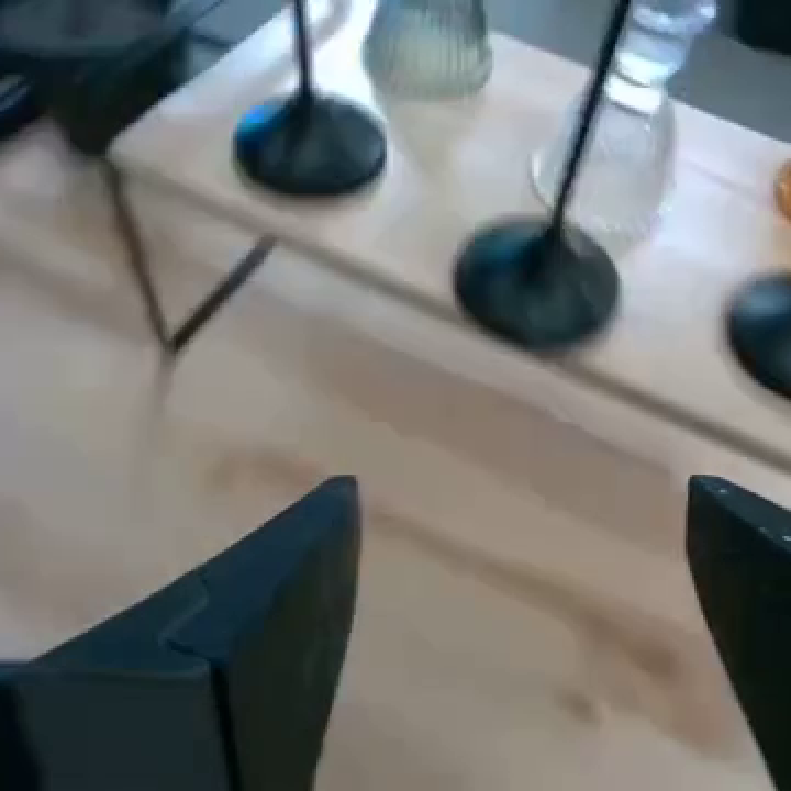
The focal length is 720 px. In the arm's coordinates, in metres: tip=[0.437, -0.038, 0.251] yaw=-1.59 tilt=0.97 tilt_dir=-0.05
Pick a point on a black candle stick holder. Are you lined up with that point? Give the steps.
Black candle stick holder: pixel (310, 141)
Going straight down, the gripper lands at: (471, 764)
Offset right in the picture ≈ -0.076 m
Offset up in the picture ≈ 0.216 m
Picture right, in the arm's axes = (cos(yaw), sin(yaw)) = (cos(-1.59), sin(-1.59)) = (-0.019, -1.000)
Picture up, in the arm's axes = (-sin(yaw), cos(yaw)) = (1.000, -0.019)
Move = offset right * picture right + offset up * picture up = -0.076 * (-0.019, -1.000) + 0.216 * (1.000, -0.019) = (0.217, 0.072) m
New position = tip + move = (0.437, -0.038) + (0.217, 0.072) = (0.654, 0.034) m
Distance to move = sqrt(0.217^2 + 0.072^2) = 0.229 m
Lined up (within 0.02 m)? 0.229 >= 0.02, so no
